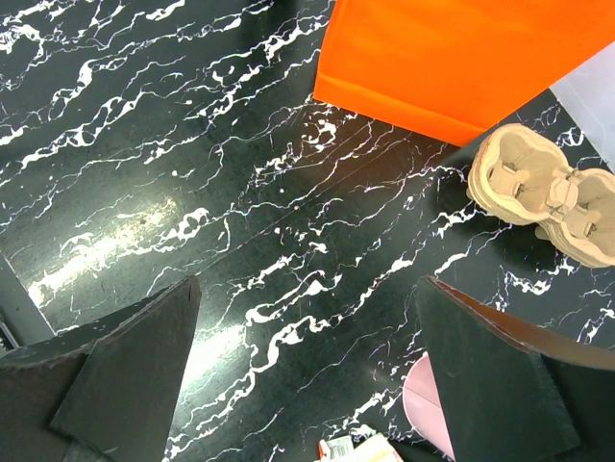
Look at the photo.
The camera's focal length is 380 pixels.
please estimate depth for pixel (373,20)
12.7 inches
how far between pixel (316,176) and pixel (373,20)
7.3 inches
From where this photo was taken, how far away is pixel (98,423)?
3.1 inches
